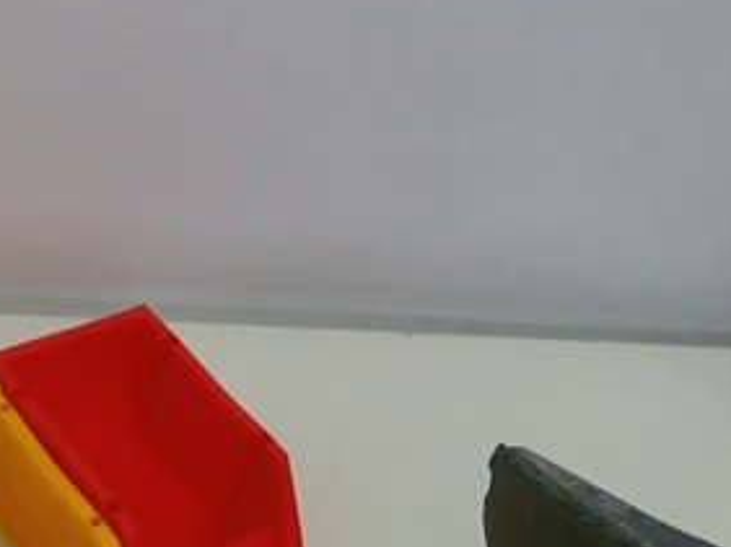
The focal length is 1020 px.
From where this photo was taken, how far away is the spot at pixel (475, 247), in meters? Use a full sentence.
The z-distance from the camera to the spot at pixel (475, 247) is 0.856 meters.
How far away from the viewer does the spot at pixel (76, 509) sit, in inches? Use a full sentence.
The distance between the lens and the spot at pixel (76, 509) is 19.8 inches.
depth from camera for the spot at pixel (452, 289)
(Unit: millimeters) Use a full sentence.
Seen from the camera, the spot at pixel (452, 289) lies at a depth of 881 millimeters.
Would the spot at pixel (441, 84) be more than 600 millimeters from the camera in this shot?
yep
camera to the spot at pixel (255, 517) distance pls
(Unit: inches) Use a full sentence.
The depth of the spot at pixel (255, 517) is 23.5 inches.
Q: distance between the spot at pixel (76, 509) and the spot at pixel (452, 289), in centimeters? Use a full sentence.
The Euclidean distance from the spot at pixel (76, 509) to the spot at pixel (452, 289) measures 44.8 centimeters.
